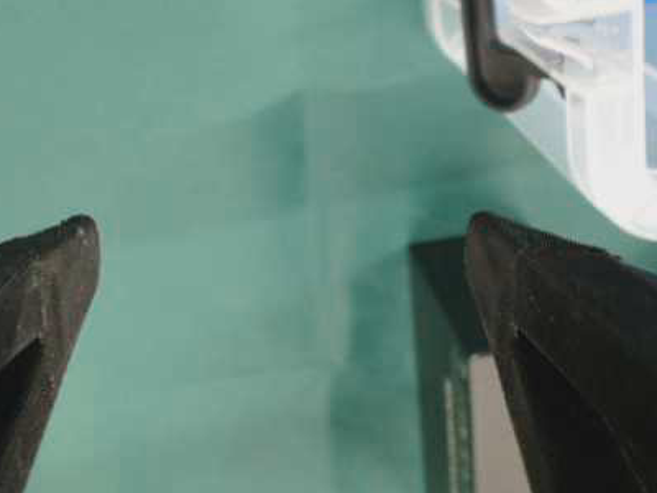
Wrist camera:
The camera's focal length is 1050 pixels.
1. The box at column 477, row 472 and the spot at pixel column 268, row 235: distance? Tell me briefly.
11.8 cm or so.
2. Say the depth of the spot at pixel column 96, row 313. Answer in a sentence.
The camera is 40.9 cm from the spot at pixel column 96, row 313.
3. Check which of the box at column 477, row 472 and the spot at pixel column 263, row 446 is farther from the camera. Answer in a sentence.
I think the spot at pixel column 263, row 446.
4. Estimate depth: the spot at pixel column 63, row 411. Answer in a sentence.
The spot at pixel column 63, row 411 sits about 42.5 cm away.
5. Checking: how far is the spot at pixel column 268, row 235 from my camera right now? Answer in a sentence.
The spot at pixel column 268, row 235 sits about 40.8 cm away.
